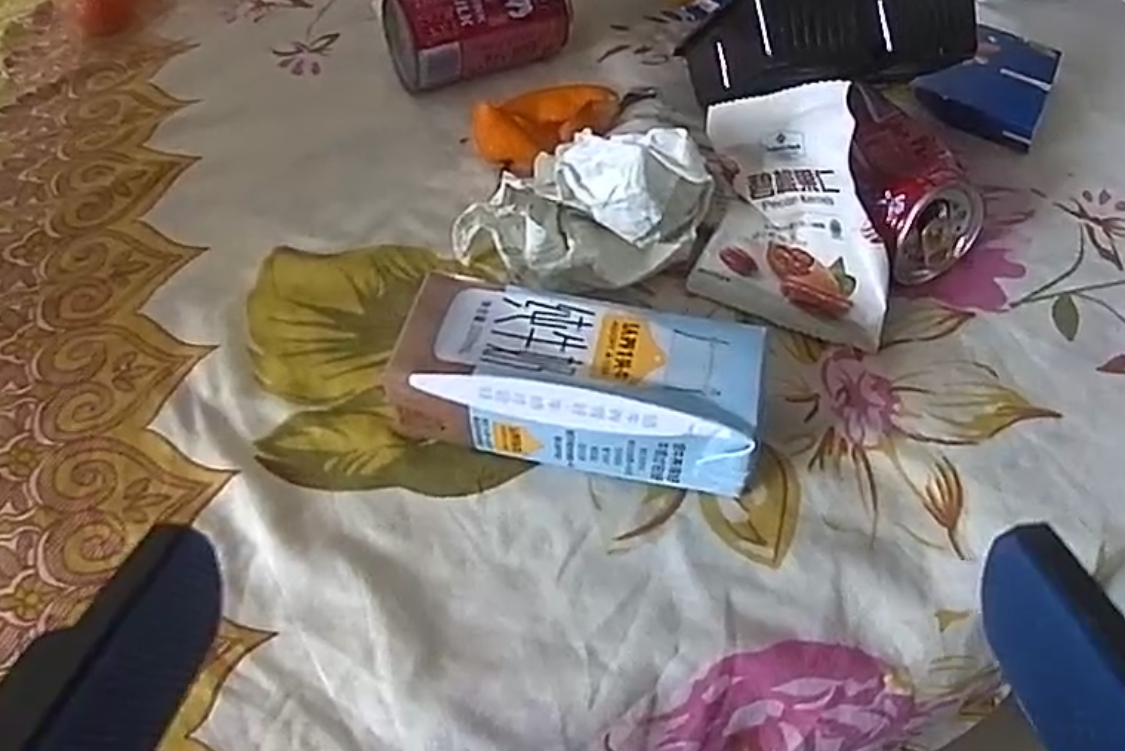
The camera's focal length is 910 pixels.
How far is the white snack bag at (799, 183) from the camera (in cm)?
34.3
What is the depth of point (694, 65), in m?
0.421
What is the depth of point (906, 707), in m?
0.260
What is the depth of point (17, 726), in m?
0.065
